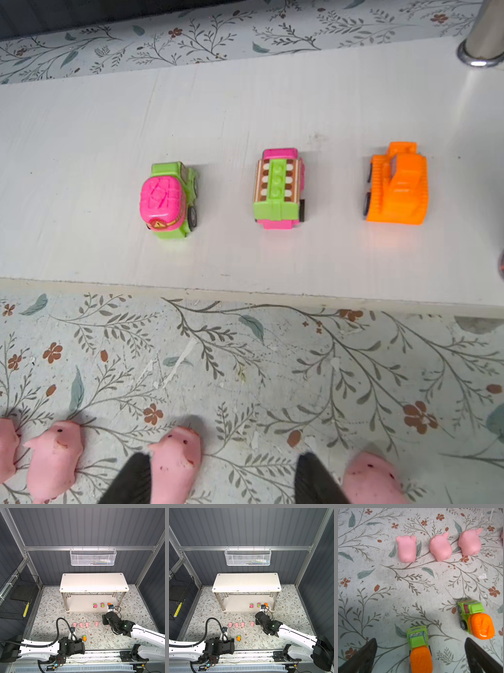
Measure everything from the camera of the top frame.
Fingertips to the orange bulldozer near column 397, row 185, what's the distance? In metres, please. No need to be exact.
Roughly 0.15 metres
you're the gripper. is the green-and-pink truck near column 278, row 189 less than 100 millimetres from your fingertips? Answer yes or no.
No
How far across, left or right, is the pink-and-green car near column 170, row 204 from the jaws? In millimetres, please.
28 millimetres to the left
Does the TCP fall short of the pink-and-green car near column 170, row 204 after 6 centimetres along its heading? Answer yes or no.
Yes
